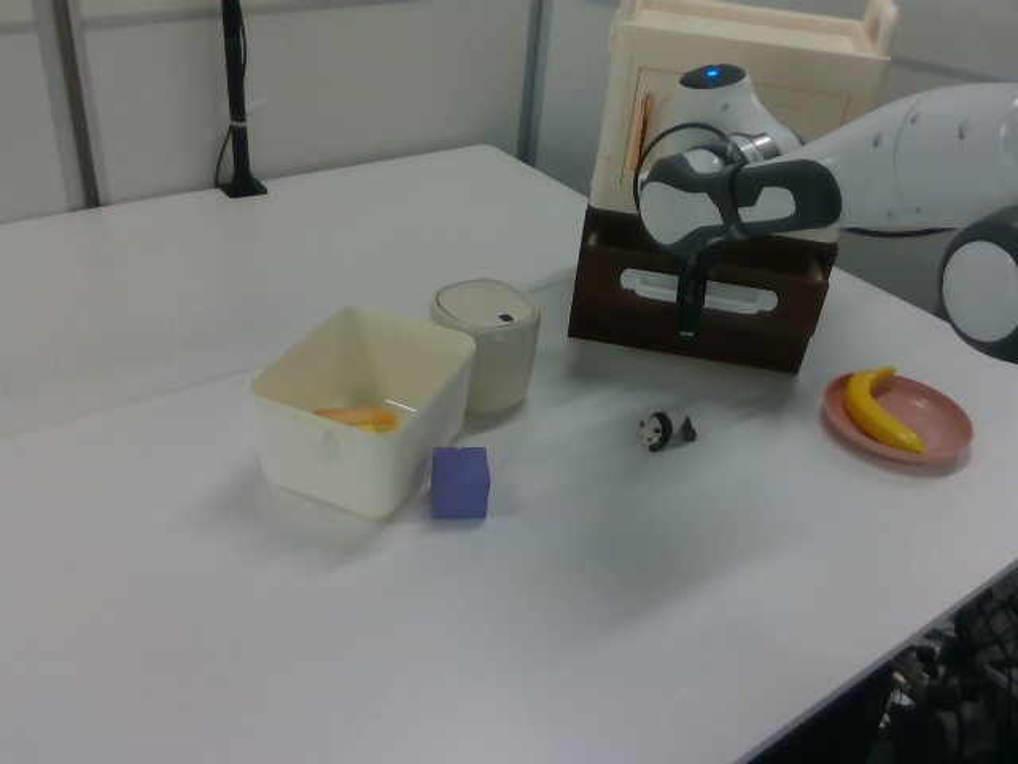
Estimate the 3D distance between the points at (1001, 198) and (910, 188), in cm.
7.2
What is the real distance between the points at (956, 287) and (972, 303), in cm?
1.7
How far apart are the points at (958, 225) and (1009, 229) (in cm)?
12.7
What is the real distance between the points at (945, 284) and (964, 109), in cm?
13.8
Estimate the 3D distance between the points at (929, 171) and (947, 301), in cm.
11.6
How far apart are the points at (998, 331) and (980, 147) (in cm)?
14.3
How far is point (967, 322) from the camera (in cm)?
64.6
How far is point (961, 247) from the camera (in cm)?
65.0
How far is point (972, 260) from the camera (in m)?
0.635
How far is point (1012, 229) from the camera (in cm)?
61.9
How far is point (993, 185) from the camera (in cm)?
68.3
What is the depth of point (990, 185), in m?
0.685
